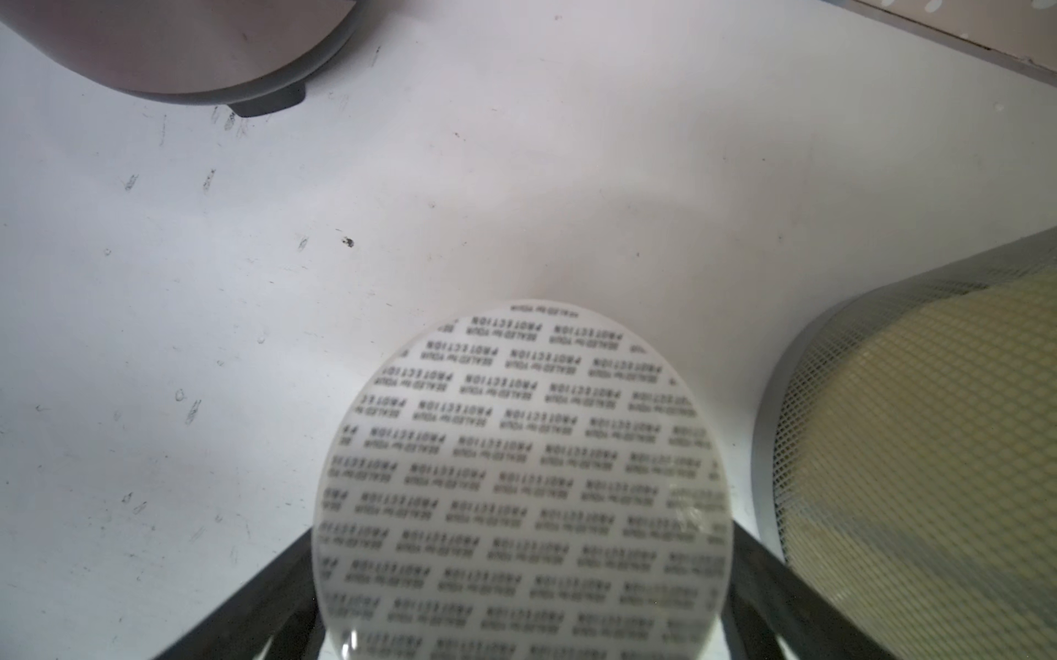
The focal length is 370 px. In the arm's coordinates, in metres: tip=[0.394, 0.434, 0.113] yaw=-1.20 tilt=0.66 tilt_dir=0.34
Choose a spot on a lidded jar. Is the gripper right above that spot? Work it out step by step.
Lidded jar: pixel (523, 485)
Spot straight below the gripper: (528, 537)
Gap right in the image ≈ -0.002 m
Gap up in the image ≈ 0.017 m
Image right, in the arm's axes = (cos(yaw), sin(yaw)) = (cos(-1.20), sin(-1.20)) = (0.362, -0.932)
Image up, in the arm's axes = (-sin(yaw), cos(yaw)) = (0.932, 0.362)
Move = gap right × image right + gap up × image up = -0.002 × (0.362, -0.932) + 0.017 × (0.932, 0.362) = (0.015, 0.008) m
Target = tip + move = (0.394, 0.434) + (0.015, 0.008) = (0.409, 0.442) m
Distance to move = √(0.015² + 0.008²) = 0.017 m
Lined up (within 0.02 m)? 0.017 < 0.02, so yes
